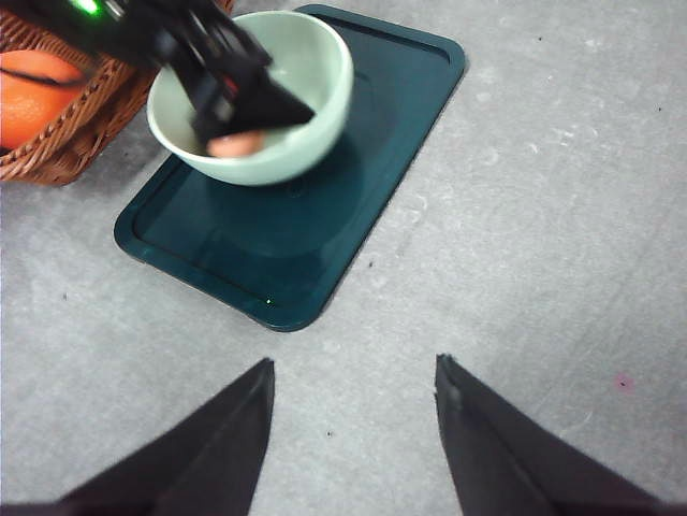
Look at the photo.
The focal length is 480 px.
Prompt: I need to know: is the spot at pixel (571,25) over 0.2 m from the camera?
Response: Yes.

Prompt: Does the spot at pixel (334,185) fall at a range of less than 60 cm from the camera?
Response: Yes.

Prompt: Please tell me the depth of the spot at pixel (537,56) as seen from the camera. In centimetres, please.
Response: 38.2 cm.

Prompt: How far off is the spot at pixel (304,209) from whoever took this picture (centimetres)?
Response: 33.5 cm.

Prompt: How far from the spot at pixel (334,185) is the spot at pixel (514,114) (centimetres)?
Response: 14.4 cm.

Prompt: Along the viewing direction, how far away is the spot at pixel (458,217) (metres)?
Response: 0.324 m.

